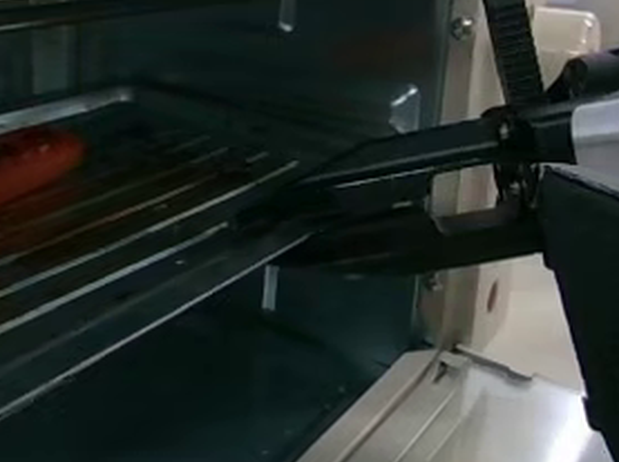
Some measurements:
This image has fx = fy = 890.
| the spot at pixel [354, 438] vs the spot at pixel [465, 324] closest | the spot at pixel [354, 438] |
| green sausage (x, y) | not visible |
| nearest pick (the spot at pixel [501, 155], the sausage) | the spot at pixel [501, 155] |
| camera-nearest of the spot at pixel [226, 135] and the spot at pixel [36, 157] | the spot at pixel [36, 157] |
